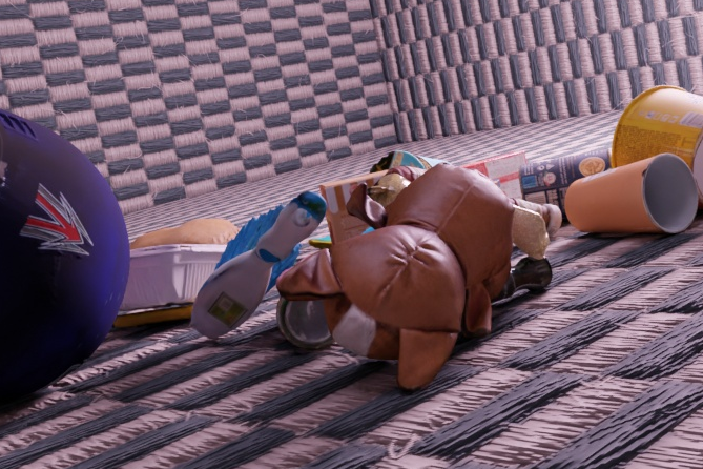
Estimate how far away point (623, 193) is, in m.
0.943
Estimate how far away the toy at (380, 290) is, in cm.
68.9
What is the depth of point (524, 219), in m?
0.773
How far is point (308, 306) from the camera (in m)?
0.800
